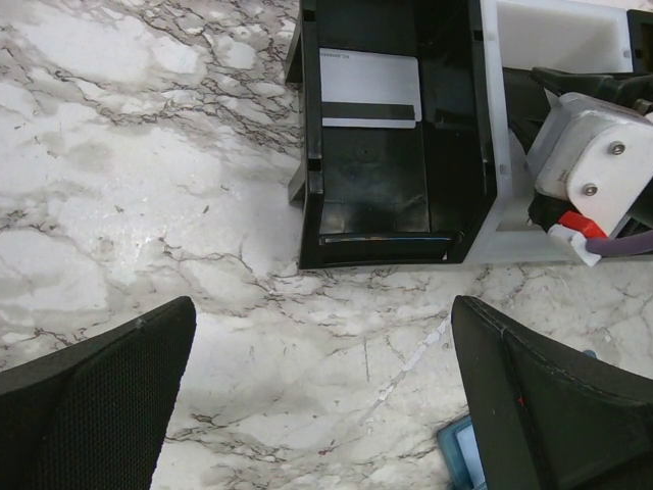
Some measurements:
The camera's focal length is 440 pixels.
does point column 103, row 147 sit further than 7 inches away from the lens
Yes
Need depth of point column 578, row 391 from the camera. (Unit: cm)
7.1 centimetres
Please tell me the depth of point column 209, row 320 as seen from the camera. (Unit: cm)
30.4 centimetres
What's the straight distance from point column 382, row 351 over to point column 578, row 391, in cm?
26.2 centimetres
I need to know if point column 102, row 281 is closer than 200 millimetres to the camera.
No
